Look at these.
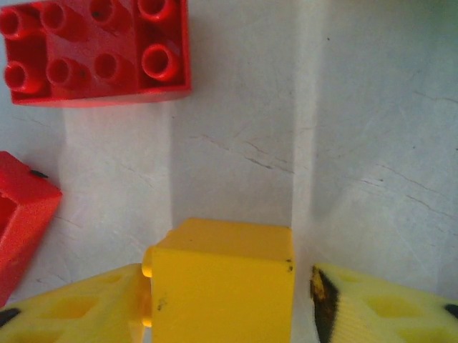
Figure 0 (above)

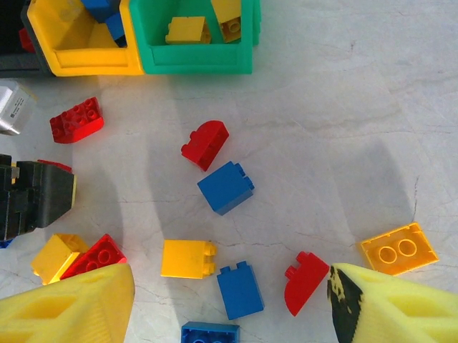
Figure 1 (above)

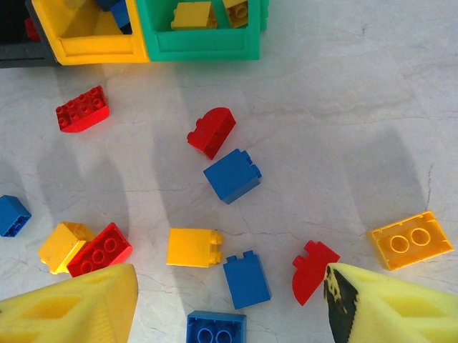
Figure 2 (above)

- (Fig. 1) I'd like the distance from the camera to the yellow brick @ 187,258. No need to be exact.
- About 244 mm.
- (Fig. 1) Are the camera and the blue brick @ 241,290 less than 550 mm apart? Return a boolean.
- True
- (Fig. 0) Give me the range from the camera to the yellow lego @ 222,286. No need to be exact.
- About 74 mm.
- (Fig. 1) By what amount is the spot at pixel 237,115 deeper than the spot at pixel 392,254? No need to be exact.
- About 83 mm.
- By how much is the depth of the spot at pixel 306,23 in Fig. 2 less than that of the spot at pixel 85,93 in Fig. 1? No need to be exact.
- 53 mm.
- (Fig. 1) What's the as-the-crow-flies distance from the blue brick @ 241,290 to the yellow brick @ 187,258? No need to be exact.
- About 53 mm.
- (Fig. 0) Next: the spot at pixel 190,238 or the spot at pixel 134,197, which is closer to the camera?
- The spot at pixel 190,238.
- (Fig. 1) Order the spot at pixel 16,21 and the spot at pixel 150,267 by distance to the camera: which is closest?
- The spot at pixel 150,267.
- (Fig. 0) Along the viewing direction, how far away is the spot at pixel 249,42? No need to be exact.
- About 96 mm.
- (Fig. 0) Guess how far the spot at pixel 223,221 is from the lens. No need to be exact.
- About 104 mm.
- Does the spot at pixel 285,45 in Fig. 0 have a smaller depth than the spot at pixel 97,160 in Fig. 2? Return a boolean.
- True
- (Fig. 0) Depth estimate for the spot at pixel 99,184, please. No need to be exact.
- About 113 mm.
